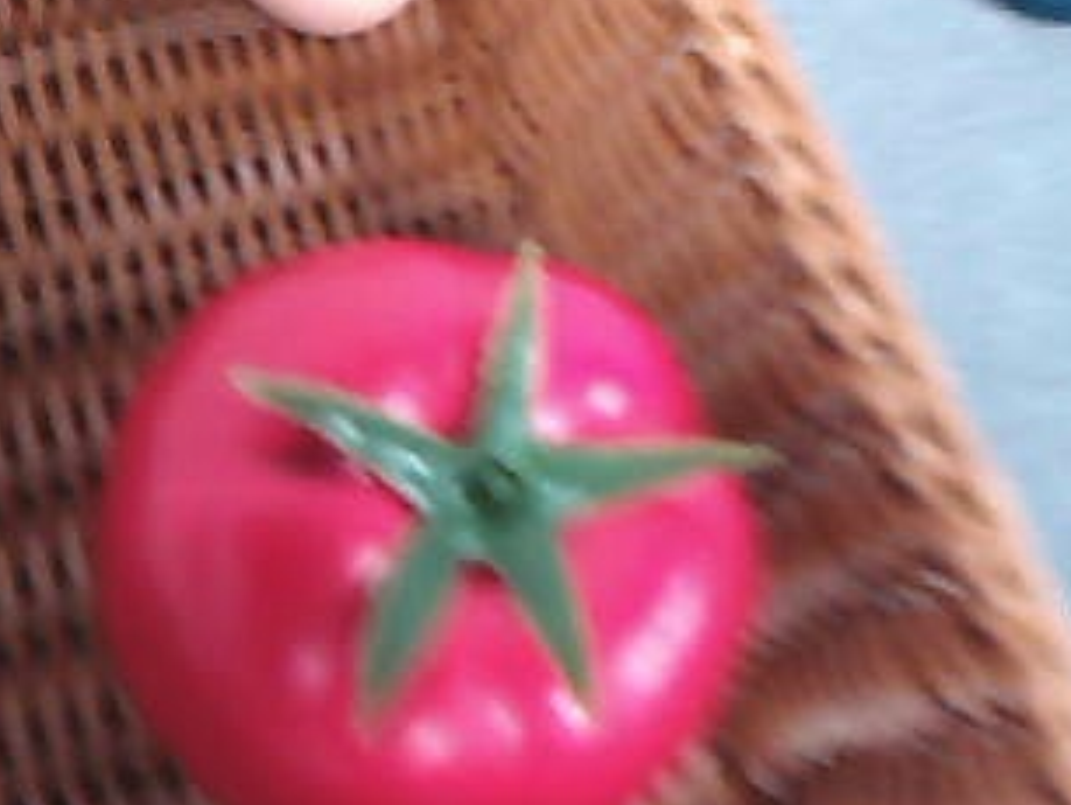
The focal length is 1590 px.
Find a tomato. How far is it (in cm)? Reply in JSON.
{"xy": [418, 649], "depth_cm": 17.1}
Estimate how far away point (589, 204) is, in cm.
25.6
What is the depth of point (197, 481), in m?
0.18
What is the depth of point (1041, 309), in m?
0.29
